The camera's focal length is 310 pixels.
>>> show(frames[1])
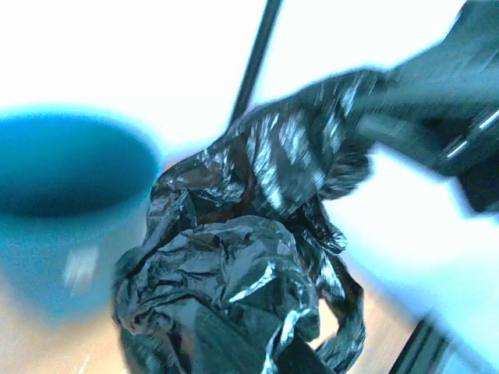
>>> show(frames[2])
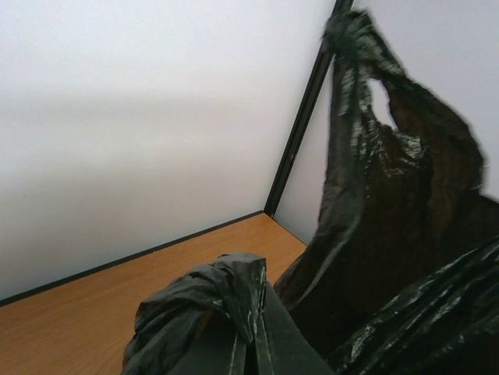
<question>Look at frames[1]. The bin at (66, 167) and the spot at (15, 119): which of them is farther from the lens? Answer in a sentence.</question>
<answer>The bin at (66, 167) is more distant.</answer>
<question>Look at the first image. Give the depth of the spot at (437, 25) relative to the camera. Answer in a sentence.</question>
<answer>The depth is 0.536 m.</answer>
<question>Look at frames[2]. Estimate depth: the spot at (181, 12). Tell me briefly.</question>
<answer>0.487 m from the camera.</answer>
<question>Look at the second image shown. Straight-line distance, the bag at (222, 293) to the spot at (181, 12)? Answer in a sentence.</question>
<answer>I get 0.526 m.</answer>
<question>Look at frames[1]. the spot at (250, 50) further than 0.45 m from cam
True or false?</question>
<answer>true</answer>
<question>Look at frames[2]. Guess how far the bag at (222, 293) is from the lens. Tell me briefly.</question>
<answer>Looks like 0.071 m.</answer>
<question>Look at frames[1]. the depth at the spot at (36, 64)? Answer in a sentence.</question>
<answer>Its depth is about 0.508 m.</answer>
